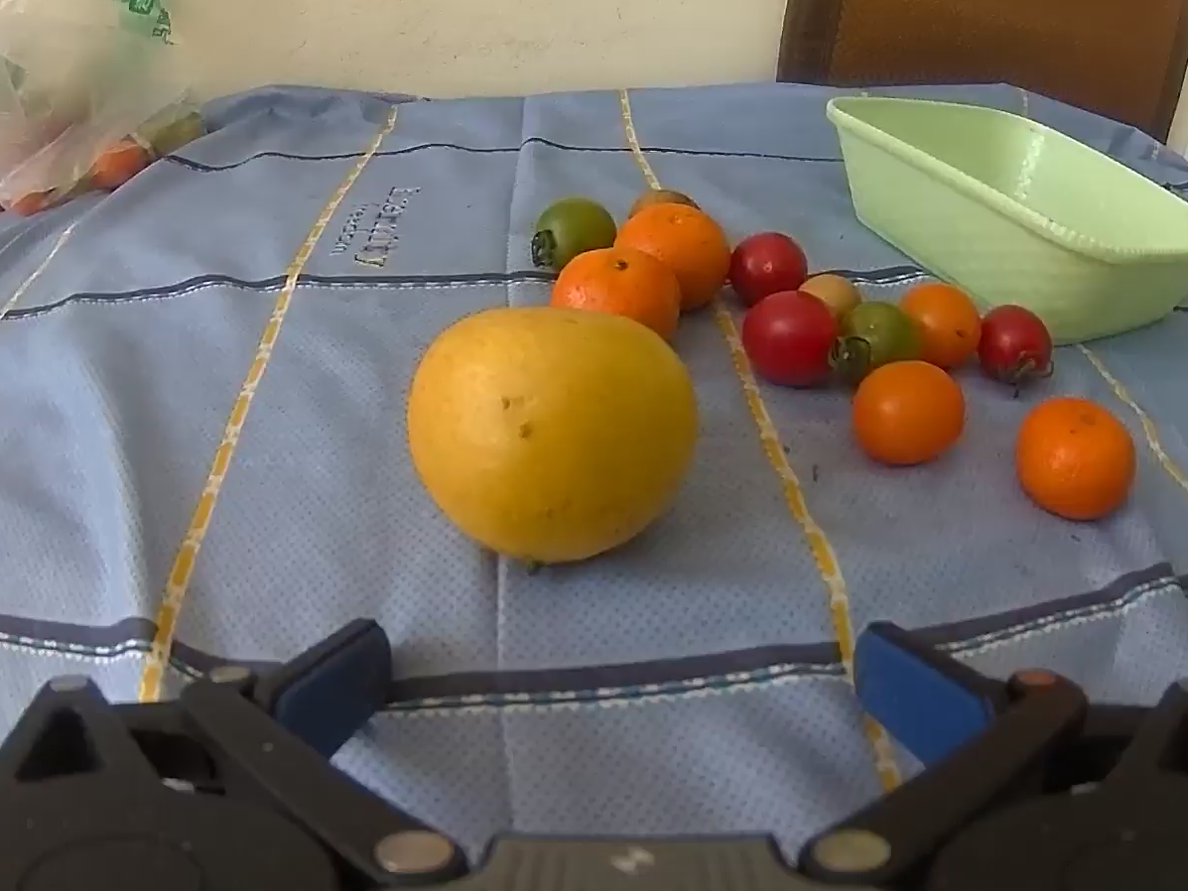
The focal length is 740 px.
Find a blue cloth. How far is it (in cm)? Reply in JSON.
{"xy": [65, 361], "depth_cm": 20.9}
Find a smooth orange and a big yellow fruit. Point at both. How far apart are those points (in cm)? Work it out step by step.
Smooth orange: at (615, 280), depth: about 20.9 cm
Big yellow fruit: at (550, 424), depth: about 13.3 cm
Difference across the image: about 4.6 cm
Depth difference = 20.9 - 13.3 = 7.6 cm
Straight-line distance = sqrt(difference across the image^2 + depth difference^2) = sqrt(4.6^2 + 7.6^2) = 8.9 cm
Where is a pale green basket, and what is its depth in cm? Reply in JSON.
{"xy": [1018, 213], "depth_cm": 22.3}
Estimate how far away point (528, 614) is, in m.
0.16
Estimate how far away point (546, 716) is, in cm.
14.3
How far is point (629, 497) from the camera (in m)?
0.14
